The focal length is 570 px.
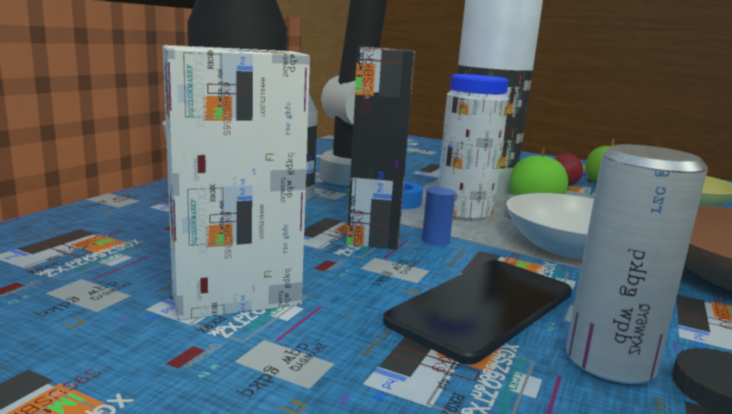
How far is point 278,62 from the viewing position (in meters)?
0.349

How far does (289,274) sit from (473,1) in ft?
1.367

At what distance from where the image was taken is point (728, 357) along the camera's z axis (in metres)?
0.350

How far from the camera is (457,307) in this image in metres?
0.399

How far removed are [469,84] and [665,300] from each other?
0.314m

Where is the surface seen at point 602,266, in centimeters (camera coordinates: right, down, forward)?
(13.3, 3.4, 32.2)

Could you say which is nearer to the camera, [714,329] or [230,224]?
[230,224]

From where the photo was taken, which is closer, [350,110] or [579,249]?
[579,249]

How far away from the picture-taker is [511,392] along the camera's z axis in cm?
32.1

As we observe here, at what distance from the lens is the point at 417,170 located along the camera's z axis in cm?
83.0

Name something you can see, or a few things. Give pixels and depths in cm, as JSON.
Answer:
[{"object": "box", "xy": [236, 178], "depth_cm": 36.0}, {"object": "phone", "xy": [477, 310], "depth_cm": 39.6}, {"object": "cylinder", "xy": [438, 216], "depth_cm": 52.9}]

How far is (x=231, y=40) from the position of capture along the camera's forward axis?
41.4cm

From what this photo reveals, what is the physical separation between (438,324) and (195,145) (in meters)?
0.190

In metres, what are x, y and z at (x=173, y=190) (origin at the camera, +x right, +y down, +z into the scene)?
(-0.116, -0.010, 0.347)

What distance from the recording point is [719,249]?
54.9 cm

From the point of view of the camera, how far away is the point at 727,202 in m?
0.676

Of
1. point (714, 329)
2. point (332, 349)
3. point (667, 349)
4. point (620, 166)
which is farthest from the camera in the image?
point (714, 329)

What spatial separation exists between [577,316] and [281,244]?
192 mm
